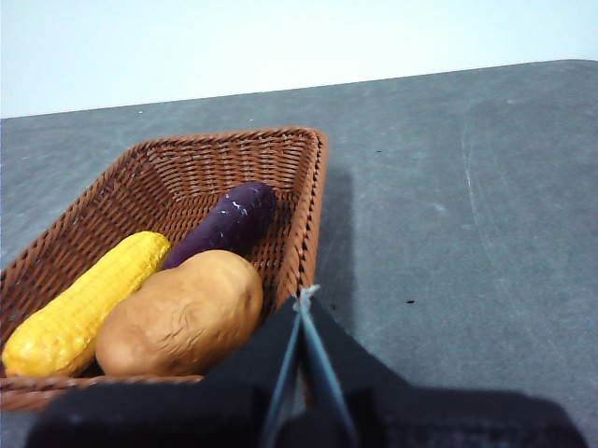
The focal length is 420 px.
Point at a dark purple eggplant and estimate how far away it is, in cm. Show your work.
Location: (224, 222)
Opposite edges: (205, 217), (245, 256)
Size in pixels = sqrt((245 - 205)**2 + (256 - 217)**2) = 56 px
True size ~ 4.1 cm
Distance from the camera = focal length * true size / size in pixels = 420 * 4.1 / 56 = 30.7 cm
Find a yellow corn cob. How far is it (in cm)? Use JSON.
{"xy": [84, 303], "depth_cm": 24.2}
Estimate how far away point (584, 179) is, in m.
0.383
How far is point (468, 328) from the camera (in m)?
0.264
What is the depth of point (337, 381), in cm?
8.0
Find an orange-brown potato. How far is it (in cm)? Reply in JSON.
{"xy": [182, 313], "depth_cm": 20.9}
